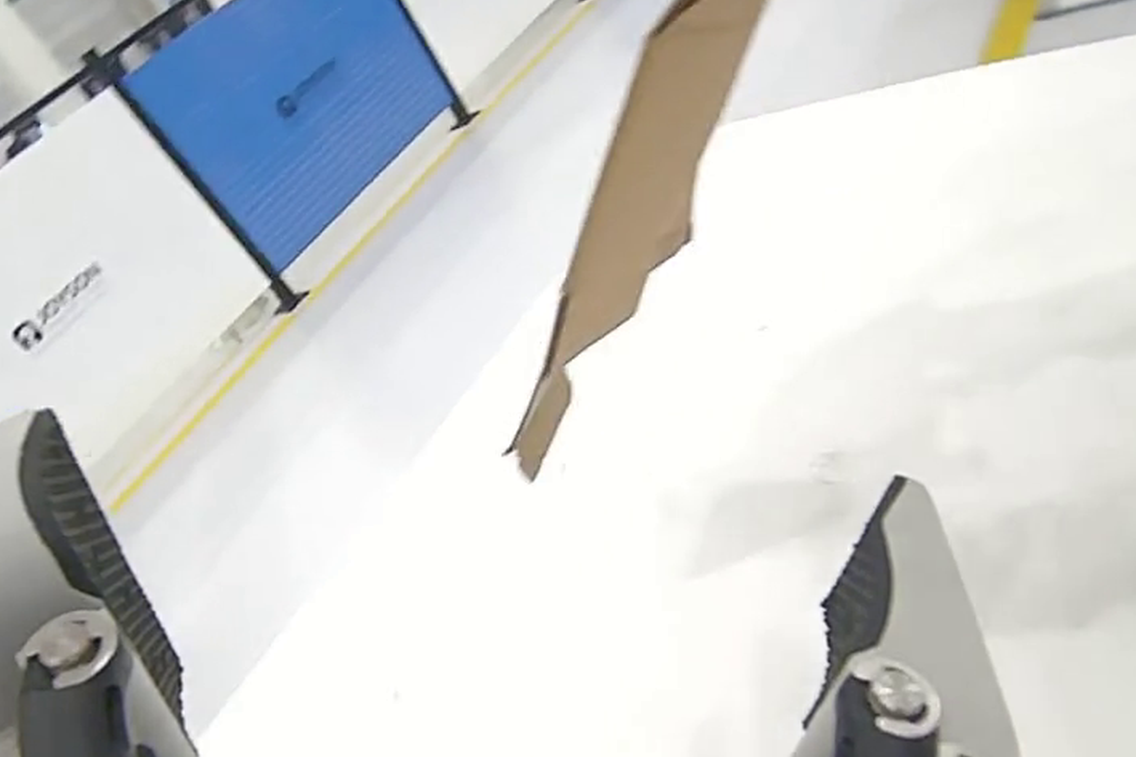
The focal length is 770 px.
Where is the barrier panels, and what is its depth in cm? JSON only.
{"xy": [281, 82], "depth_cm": 313.4}
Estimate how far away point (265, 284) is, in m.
3.21
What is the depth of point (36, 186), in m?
2.58
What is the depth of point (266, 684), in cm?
50.6
